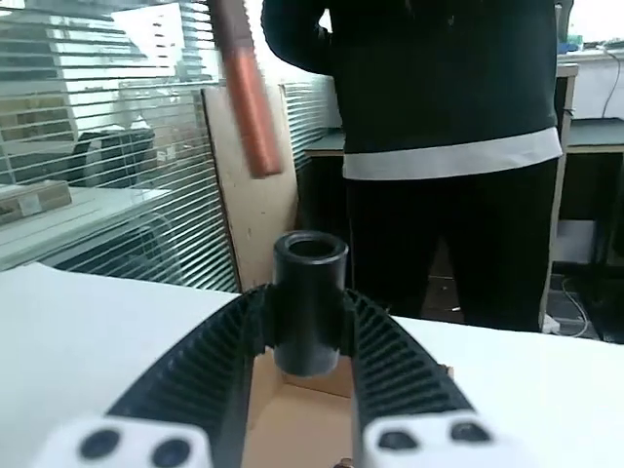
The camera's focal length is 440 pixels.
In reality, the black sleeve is 2.1 cm wide.
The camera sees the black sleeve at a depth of 12.4 cm.
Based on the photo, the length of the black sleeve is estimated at 4.5 cm.
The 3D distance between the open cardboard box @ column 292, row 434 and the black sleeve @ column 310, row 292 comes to 28.2 cm.
